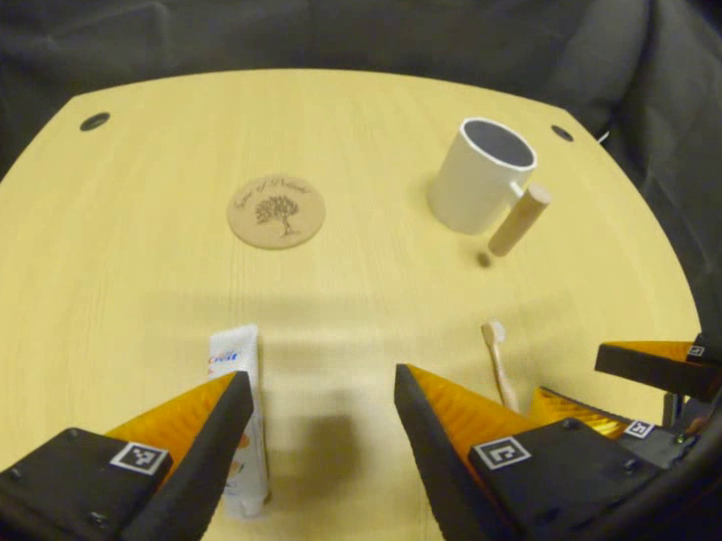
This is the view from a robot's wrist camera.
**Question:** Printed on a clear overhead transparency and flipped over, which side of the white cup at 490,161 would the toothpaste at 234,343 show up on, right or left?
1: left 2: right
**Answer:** 2

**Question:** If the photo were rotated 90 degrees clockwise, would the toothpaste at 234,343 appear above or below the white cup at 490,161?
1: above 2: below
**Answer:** 1

